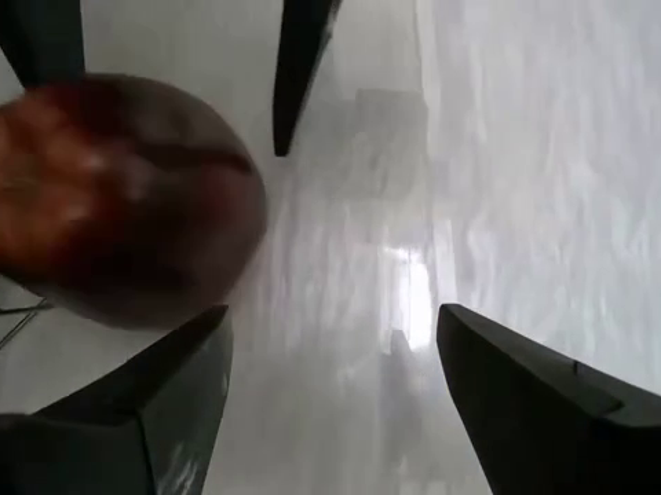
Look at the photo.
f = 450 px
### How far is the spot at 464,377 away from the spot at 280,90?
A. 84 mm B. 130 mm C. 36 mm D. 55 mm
A

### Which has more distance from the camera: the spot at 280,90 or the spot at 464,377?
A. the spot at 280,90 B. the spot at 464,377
A

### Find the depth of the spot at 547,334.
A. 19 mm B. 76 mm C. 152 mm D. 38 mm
C

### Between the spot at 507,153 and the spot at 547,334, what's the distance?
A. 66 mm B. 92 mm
A

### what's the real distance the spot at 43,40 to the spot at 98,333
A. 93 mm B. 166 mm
A

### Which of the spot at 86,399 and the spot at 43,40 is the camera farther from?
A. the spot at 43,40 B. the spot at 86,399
A

